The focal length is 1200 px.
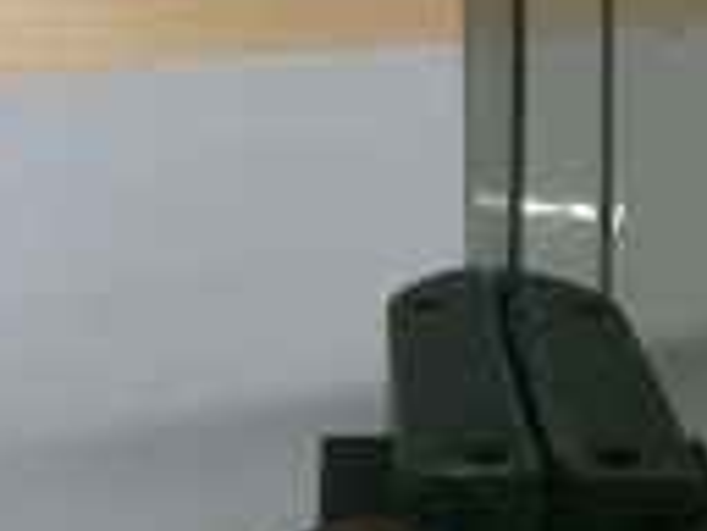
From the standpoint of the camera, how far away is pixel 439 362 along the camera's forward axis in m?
0.095

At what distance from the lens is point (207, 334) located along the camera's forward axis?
7.41 inches

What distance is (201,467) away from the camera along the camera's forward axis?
176 mm

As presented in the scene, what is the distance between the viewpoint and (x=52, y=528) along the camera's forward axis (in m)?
0.167

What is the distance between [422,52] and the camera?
9.04 inches

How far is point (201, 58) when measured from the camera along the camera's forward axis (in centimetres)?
24.9

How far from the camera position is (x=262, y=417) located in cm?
18.2

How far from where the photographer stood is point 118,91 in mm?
212

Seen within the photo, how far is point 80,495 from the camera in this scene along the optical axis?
0.559ft
